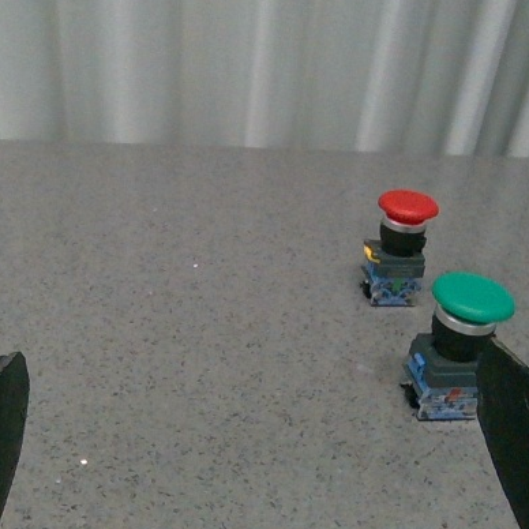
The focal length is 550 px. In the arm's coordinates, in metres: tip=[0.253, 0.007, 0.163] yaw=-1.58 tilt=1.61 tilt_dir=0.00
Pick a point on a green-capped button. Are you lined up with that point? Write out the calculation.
Green-capped button: at (460, 342)
Going straight down, the gripper lands: below the picture
Gap right in the picture ≈ 0.127 m
Gap up in the picture ≈ 0.136 m
Picture right, in the arm's axes = (cos(yaw), sin(yaw)) = (cos(-1.58), sin(-1.58)) = (-0.009, -1.000)
Picture up, in the arm's axes = (-sin(yaw), cos(yaw)) = (1.000, -0.009)
Move = gap right * picture right + gap up * picture up = 0.127 * (-0.009, -1.000) + 0.136 * (1.000, -0.009) = (0.135, -0.128) m
New position = tip + move = (0.253, 0.007) + (0.135, -0.128) = (0.388, -0.121) m
Distance to move = sqrt(0.135^2 + (-0.128)^2) = 0.186 m
Lined up (within 0.02 m)? 0.186 >= 0.02, so no
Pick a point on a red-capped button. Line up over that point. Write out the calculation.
Red-capped button: at (398, 247)
Going straight down, the gripper lands: below the picture
Gap right in the picture ≈ 0.133 m
Gap up in the picture ≈ 0.244 m
Picture right, in the arm's axes = (cos(yaw), sin(yaw)) = (cos(-1.58), sin(-1.58)) = (-0.009, -1.000)
Picture up, in the arm's axes = (-sin(yaw), cos(yaw)) = (1.000, -0.009)
Move = gap right * picture right + gap up * picture up = 0.133 * (-0.009, -1.000) + 0.244 * (1.000, -0.009) = (0.243, -0.135) m
New position = tip + move = (0.253, 0.007) + (0.243, -0.135) = (0.496, -0.128) m
Distance to move = sqrt(0.243^2 + (-0.135)^2) = 0.278 m
Lined up already (within 0.02 m)? 0.278 >= 0.02, so no
